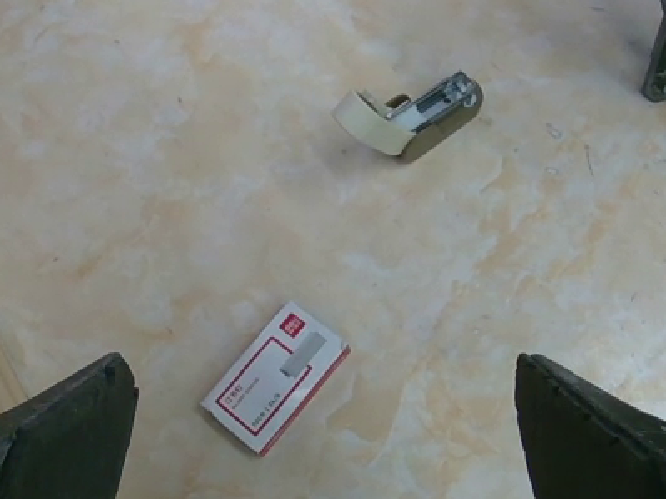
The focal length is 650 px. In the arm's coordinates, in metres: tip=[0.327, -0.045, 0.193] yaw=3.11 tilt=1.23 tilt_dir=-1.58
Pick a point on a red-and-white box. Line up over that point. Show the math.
Red-and-white box: at (296, 354)
Where the gripper would land: (362, 458)
Offset right in the picture ≈ -0.030 m
Offset up in the picture ≈ 0.048 m
Picture right, in the arm's axes = (cos(yaw), sin(yaw)) = (cos(3.11), sin(3.11)) = (-1.000, 0.032)
Picture up, in the arm's axes = (-sin(yaw), cos(yaw)) = (-0.032, -1.000)
Move = offset right × picture right + offset up × picture up = -0.030 × (-1.000, 0.032) + 0.048 × (-0.032, -1.000) = (0.028, -0.049) m
New position = tip + move = (0.327, -0.045) + (0.028, -0.049) = (0.355, -0.094) m
Distance to move = √(0.028² + (-0.049)²) = 0.056 m
Lined up before moving (within 0.02 m)? 0.056 ≥ 0.02, so no
